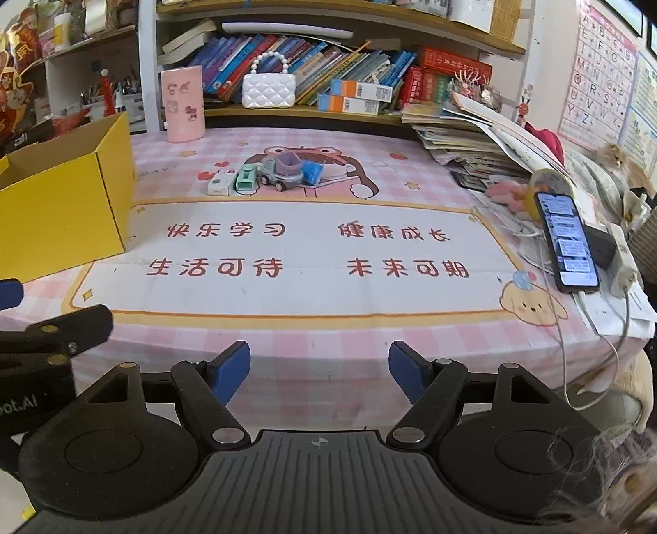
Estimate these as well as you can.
the shelf @ <303, 110> range from camera	26 in
the mat @ <311, 251> vs the pink cup @ <182, 104> farther	the pink cup
the tabletop @ <311, 303> depth from viewpoint	10 in
camera-to-toy truck @ <283, 172> distance	16 in
estimated depth of the phone @ <568, 243>	12 in
the spot at pixel <282, 27> camera range	22 in
